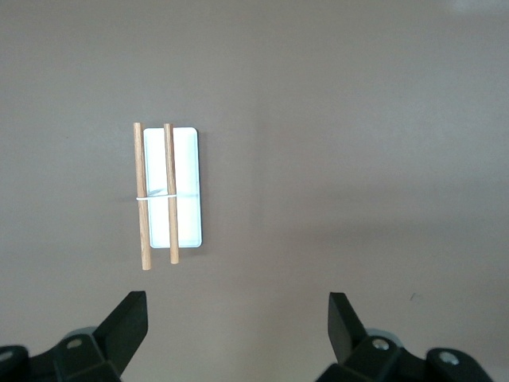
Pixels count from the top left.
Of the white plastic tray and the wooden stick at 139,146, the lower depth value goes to the wooden stick.
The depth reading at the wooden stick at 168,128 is 0.51 metres.
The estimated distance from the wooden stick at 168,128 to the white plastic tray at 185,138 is 0.10 metres.
